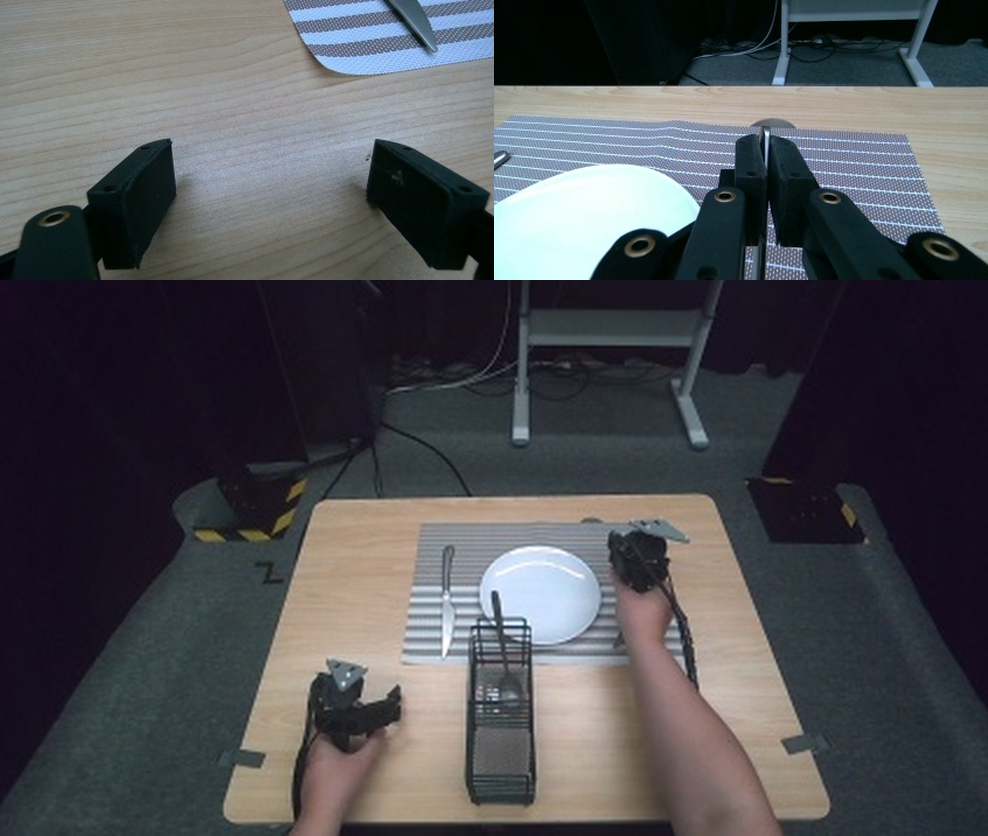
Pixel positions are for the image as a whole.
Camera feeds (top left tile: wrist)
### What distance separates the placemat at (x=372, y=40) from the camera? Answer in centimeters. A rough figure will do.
14cm.

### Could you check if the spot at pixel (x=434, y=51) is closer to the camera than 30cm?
Yes.

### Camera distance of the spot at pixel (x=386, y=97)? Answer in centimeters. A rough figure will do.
Somewhere near 13cm.

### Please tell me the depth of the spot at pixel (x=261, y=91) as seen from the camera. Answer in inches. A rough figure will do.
That's 5in.

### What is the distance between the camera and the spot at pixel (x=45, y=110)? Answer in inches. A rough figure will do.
I'd say 5in.

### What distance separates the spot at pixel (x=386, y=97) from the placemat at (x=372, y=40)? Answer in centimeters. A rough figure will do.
Straight line: 4cm.

